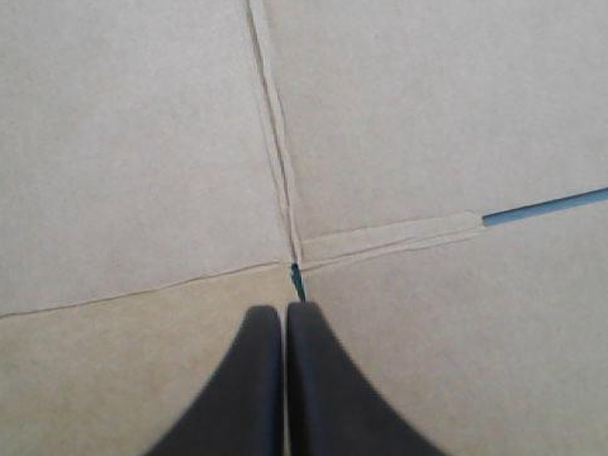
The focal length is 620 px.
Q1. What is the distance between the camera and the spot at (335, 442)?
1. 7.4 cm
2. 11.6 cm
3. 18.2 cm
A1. 1

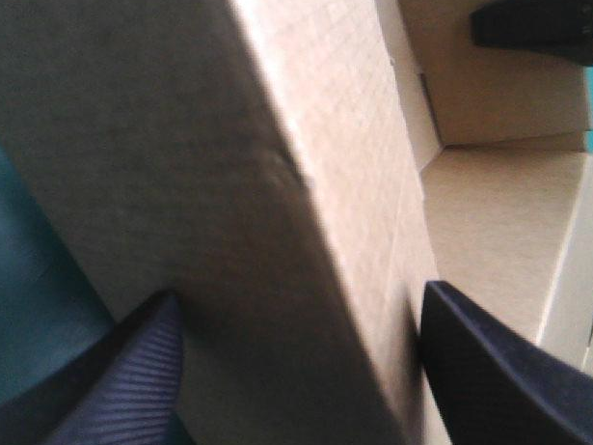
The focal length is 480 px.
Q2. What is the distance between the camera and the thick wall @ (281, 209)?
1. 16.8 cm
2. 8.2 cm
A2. 2

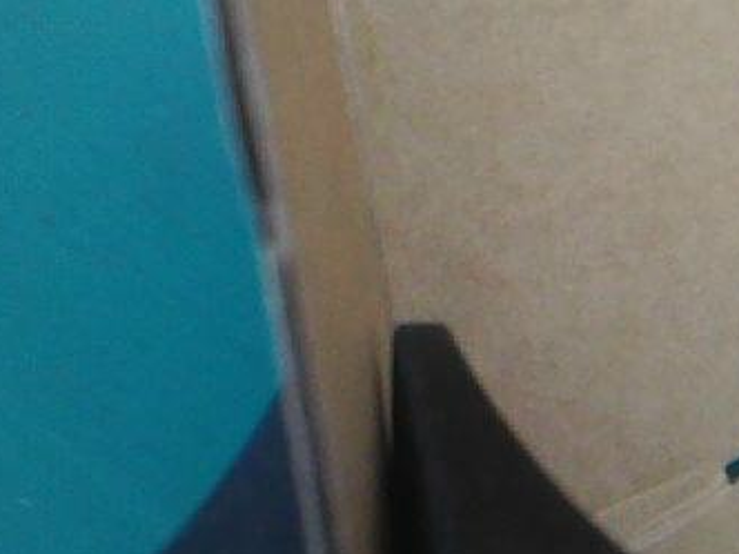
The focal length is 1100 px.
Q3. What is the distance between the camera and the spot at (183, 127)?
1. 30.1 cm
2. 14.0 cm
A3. 1

